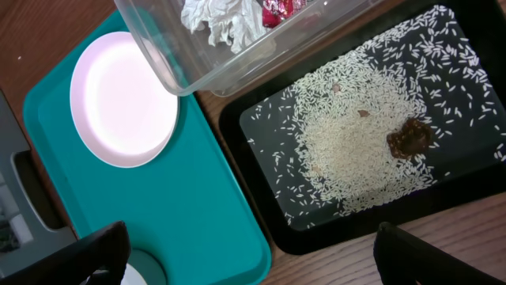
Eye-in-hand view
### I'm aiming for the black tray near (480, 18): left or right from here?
The answer is right.

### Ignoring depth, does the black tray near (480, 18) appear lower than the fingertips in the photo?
No.

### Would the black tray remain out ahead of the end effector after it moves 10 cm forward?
yes

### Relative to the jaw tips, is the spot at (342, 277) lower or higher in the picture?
The spot at (342, 277) is lower in the picture.

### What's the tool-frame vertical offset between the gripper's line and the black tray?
Moving 7.7 cm up aligns it.

